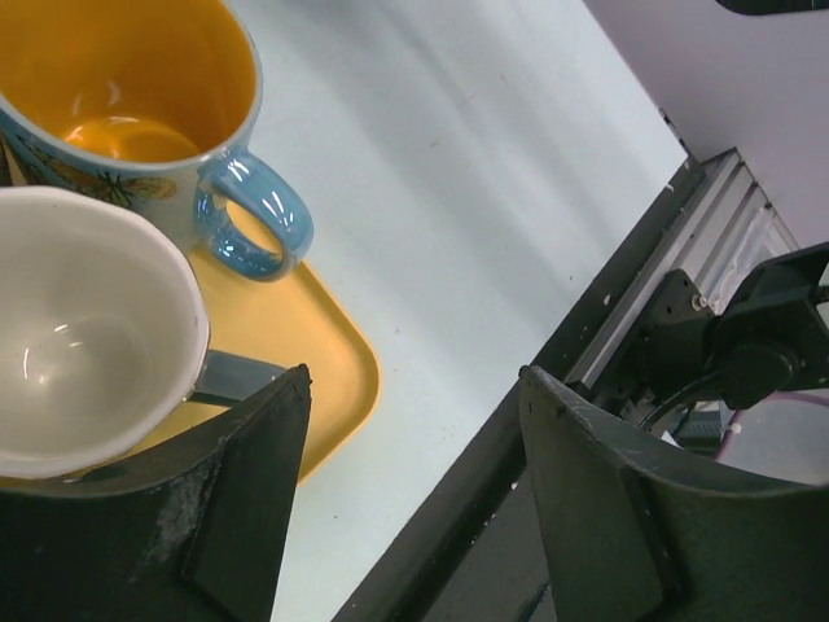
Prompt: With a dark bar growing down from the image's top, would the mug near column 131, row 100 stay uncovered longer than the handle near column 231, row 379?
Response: no

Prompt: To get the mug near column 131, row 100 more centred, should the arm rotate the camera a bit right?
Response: no

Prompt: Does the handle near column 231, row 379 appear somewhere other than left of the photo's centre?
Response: no

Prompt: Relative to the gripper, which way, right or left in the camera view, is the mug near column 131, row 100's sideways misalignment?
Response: left

